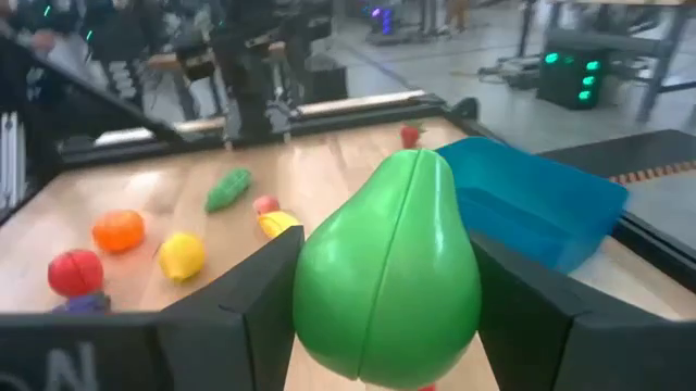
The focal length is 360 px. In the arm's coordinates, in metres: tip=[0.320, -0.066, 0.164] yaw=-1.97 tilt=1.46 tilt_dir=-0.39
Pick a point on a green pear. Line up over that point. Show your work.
Green pear: at (387, 304)
Where the gripper would land: (381, 254)
Offset right in the image ≈ -0.001 m
Offset up in the image ≈ -0.032 m
Image right, in the arm's axes = (cos(yaw), sin(yaw)) = (cos(-1.97), sin(-1.97)) = (-0.389, -0.921)
Image up, in the arm's axes = (-sin(yaw), cos(yaw)) = (0.921, -0.389)
Move = offset right * image right + offset up * image up = -0.001 * (-0.389, -0.921) + (-0.032) * (0.921, -0.389) = (-0.029, 0.013) m
Target = tip + move = (0.320, -0.066) + (-0.029, 0.013) = (0.291, -0.053) m
Distance to move = sqrt((-0.029)^2 + 0.013^2) = 0.032 m
Already lined up (within 0.02 m)? 0.032 >= 0.02, so no
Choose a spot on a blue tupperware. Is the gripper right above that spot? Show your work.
Blue tupperware: at (545, 206)
Where the gripper would land: (381, 254)
Offset right in the image ≈ 0.204 m
Offset up in the image ≈ 0.261 m
Image right, in the arm's axes = (cos(yaw), sin(yaw)) = (cos(-1.97), sin(-1.97)) = (-0.389, -0.921)
Image up, in the arm's axes = (-sin(yaw), cos(yaw)) = (0.921, -0.389)
Move = offset right * image right + offset up * image up = 0.204 * (-0.389, -0.921) + 0.261 * (0.921, -0.389) = (0.161, -0.289) m
Target = tip + move = (0.320, -0.066) + (0.161, -0.289) = (0.481, -0.355) m
Distance to move = sqrt(0.161^2 + (-0.289)^2) = 0.331 m
Lined up (within 0.02 m)? 0.331 >= 0.02, so no
